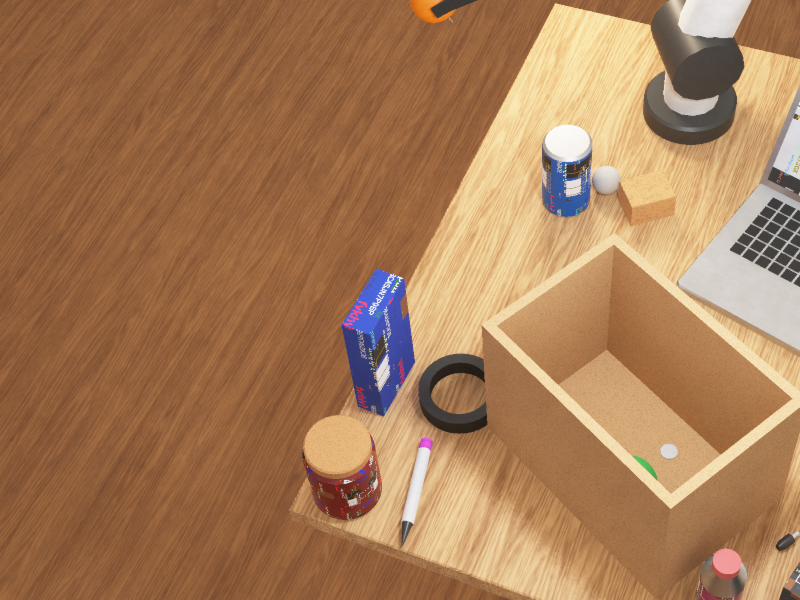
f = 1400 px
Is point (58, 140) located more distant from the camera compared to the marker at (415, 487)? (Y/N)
Y.

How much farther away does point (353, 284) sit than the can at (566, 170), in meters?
From the camera, point (353, 284) is more distant than the can at (566, 170) by 1.03 m.

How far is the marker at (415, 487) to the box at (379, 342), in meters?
As the crow flies, the marker at (415, 487) to the box at (379, 342) is 0.18 m.

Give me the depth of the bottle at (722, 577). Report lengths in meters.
The distance between the lens and the bottle at (722, 577) is 1.51 m.

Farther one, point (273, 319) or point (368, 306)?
Of point (273, 319) and point (368, 306), the one farther from the camera is point (273, 319).

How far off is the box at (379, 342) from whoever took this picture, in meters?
From the lens, the box at (379, 342) is about 1.66 m away.

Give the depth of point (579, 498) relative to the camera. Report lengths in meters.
Point (579, 498) has a depth from the camera of 1.62 m.

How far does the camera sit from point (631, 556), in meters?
Relative to the camera, point (631, 556) sits at a depth of 1.58 m.

